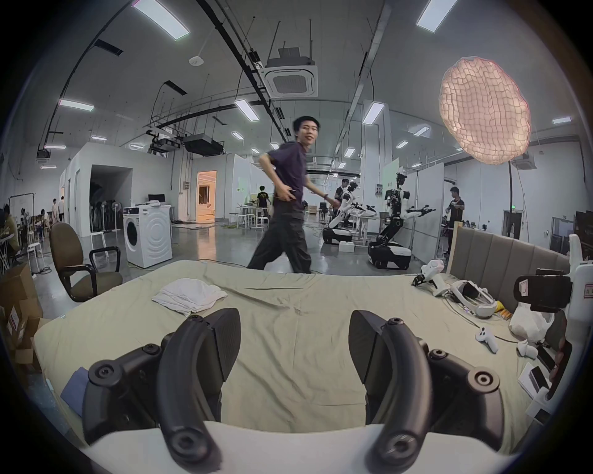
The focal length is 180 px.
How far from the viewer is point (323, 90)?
167.63 inches

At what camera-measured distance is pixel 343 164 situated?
6700 mm

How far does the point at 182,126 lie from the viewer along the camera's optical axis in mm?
5118

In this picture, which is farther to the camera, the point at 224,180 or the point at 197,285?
the point at 224,180

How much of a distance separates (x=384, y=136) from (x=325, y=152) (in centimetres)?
285.1

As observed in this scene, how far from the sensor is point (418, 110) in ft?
13.462

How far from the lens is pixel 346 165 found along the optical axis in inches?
268.46

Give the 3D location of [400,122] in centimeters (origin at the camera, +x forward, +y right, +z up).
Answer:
(503.1, 398.1, 442.7)

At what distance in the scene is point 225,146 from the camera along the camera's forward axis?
664.7cm

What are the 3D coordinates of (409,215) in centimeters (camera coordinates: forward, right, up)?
(229.1, 169.8, 32.9)

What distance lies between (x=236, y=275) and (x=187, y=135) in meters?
7.573

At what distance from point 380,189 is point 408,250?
3.630 m

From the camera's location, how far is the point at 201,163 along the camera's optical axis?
6383 mm

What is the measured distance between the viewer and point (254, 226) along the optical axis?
5759 mm

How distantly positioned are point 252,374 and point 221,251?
307.6 cm

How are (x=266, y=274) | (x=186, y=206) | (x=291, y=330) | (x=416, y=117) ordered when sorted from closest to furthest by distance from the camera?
(x=291, y=330) → (x=266, y=274) → (x=416, y=117) → (x=186, y=206)

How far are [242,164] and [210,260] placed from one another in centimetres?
566.0

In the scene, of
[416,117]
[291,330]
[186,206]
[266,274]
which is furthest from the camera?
[186,206]

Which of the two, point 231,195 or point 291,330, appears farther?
point 231,195

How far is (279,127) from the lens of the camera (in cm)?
527.1

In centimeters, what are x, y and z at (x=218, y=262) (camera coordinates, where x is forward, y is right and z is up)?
(249.8, -120.7, -37.8)

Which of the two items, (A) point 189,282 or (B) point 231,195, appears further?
(B) point 231,195

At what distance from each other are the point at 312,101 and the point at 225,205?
5245mm
